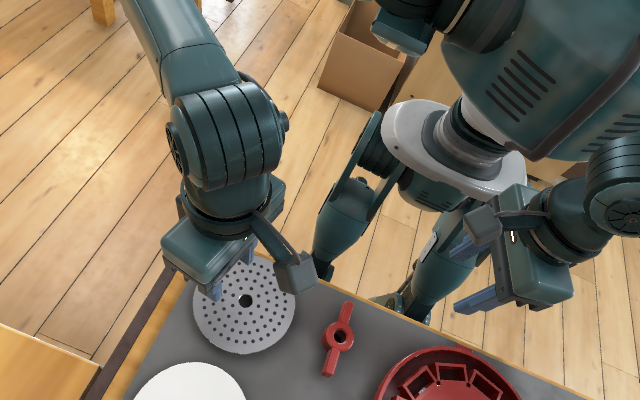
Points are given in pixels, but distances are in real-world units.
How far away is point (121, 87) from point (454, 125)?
62.31 inches

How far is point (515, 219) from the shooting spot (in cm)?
35.8

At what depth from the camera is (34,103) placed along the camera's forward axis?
166.2 cm

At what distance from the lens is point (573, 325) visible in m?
1.824

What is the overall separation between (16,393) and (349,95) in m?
1.880

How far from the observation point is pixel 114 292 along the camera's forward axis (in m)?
1.386

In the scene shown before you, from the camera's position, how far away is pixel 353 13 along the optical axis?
2.207 metres

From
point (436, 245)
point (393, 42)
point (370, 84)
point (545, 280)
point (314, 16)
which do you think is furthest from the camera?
point (314, 16)

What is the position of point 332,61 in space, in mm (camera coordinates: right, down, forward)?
(59, -653, 1999)

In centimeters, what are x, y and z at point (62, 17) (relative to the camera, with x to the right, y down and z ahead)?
(-117.0, -82.9, 192.8)

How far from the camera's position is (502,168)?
31.51 inches

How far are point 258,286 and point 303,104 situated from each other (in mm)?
1605

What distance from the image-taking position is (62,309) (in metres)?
1.319

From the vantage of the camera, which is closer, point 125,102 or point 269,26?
point 125,102

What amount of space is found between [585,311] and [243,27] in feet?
7.027

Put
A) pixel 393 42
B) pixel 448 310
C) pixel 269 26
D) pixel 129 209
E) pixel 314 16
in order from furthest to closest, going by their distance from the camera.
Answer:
1. pixel 314 16
2. pixel 269 26
3. pixel 448 310
4. pixel 129 209
5. pixel 393 42

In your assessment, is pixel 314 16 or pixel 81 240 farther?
pixel 314 16

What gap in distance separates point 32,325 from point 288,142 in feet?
3.790

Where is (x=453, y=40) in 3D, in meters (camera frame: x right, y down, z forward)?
(0.158, -0.189, 0.502)

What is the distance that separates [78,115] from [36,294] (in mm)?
734

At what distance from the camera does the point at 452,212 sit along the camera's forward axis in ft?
3.015

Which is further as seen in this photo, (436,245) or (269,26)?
(269,26)

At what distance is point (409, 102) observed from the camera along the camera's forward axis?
0.824 m
